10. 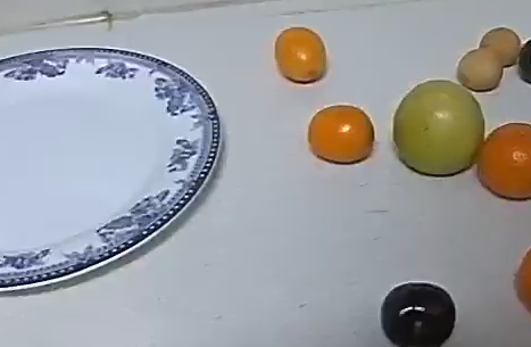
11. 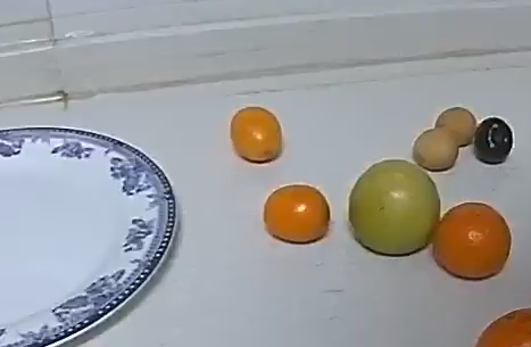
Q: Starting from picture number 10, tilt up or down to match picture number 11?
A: up
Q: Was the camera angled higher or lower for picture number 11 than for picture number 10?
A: higher
